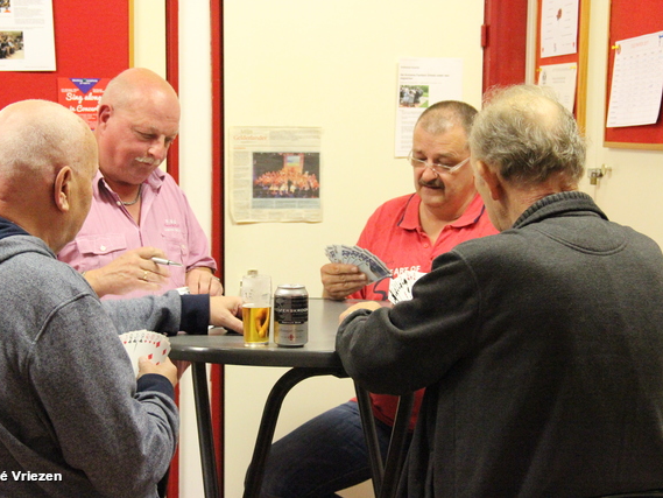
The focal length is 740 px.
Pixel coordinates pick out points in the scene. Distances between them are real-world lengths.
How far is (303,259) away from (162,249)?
90cm

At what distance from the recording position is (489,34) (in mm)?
3341

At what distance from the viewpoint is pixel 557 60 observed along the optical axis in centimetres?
311

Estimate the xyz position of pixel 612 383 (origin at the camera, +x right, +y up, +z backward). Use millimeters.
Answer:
(519, -248, -1383)

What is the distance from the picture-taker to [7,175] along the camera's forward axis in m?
1.31

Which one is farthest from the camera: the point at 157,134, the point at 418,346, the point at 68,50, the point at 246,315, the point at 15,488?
the point at 68,50

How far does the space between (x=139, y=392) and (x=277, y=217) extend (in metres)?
1.92

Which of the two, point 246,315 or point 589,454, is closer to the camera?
point 589,454

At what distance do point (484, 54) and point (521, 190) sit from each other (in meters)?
1.95

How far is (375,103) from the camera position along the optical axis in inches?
130

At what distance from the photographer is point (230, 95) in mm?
3240

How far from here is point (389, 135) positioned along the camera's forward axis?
333 centimetres

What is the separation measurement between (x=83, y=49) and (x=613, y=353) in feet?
8.22

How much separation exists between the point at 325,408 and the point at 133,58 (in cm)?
174

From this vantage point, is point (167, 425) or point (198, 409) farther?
point (198, 409)

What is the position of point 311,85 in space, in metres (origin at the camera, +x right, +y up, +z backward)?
(-0.09, 0.72, -3.28)

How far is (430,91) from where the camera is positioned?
3.34 meters

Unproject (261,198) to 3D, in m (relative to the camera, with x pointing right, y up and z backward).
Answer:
(-0.31, 0.22, -3.30)

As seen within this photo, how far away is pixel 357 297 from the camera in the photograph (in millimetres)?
2578

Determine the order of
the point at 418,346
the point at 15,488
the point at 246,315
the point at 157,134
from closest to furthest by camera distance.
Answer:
the point at 15,488
the point at 418,346
the point at 246,315
the point at 157,134

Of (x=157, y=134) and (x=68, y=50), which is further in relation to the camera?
(x=68, y=50)

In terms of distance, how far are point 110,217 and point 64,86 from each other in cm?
93

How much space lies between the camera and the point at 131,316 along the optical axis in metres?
1.84
